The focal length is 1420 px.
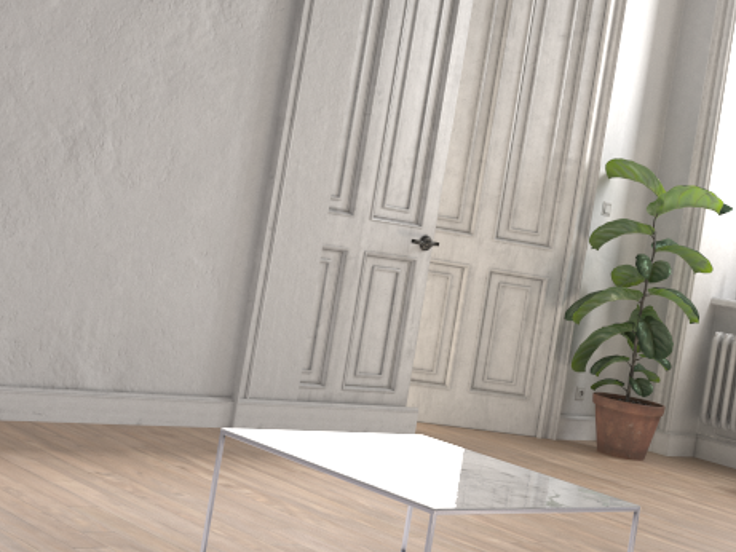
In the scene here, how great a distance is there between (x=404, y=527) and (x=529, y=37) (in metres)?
3.99

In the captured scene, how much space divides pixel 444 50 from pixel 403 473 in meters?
3.78

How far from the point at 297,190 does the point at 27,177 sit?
1464 millimetres

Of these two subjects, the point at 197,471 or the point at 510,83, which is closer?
the point at 197,471

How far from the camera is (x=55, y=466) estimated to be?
5056 mm

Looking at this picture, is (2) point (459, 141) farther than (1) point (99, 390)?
Yes

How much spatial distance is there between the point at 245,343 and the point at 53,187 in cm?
127

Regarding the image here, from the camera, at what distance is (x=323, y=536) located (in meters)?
4.76

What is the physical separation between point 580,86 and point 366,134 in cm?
169

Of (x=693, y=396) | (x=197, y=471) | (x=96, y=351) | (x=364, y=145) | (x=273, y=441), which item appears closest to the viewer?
(x=273, y=441)

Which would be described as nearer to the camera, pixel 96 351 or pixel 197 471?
pixel 197 471

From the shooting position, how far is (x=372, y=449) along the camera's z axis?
424 cm

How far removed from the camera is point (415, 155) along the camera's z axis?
727 centimetres

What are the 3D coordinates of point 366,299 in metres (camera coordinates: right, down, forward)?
(-0.01, 0.11, 7.17)

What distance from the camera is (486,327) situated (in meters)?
8.05

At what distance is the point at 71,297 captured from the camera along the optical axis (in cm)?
591

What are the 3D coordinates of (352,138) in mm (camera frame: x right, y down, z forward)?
(-79, -677, 6928)

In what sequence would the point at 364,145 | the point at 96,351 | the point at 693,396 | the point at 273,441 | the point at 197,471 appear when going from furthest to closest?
the point at 693,396 > the point at 364,145 > the point at 96,351 > the point at 197,471 > the point at 273,441

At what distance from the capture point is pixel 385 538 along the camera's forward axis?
4912 mm

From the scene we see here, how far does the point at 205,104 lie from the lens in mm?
6244

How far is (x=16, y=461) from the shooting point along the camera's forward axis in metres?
5.01

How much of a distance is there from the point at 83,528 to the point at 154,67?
2.42 meters

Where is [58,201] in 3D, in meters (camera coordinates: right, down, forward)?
(-1.28, -0.31, 5.79)
